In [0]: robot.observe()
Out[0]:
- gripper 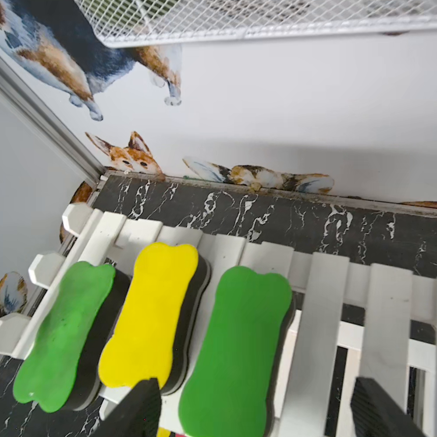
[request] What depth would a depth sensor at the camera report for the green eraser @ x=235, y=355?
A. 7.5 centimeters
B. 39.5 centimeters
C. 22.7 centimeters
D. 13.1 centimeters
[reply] D.
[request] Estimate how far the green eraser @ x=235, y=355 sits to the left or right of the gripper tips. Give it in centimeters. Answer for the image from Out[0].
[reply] 1.4 centimeters to the left
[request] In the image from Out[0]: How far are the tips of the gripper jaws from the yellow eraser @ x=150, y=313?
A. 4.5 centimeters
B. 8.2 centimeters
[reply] B.
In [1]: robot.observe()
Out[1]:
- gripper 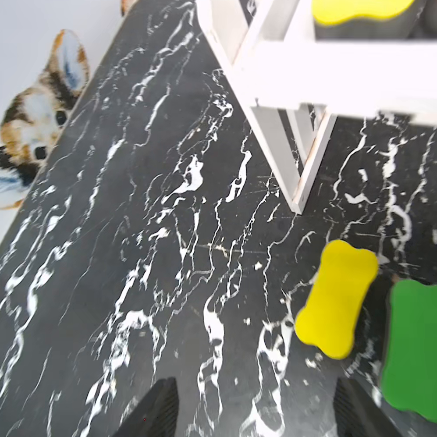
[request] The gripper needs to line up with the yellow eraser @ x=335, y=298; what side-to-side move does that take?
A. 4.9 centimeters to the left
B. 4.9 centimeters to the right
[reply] B.
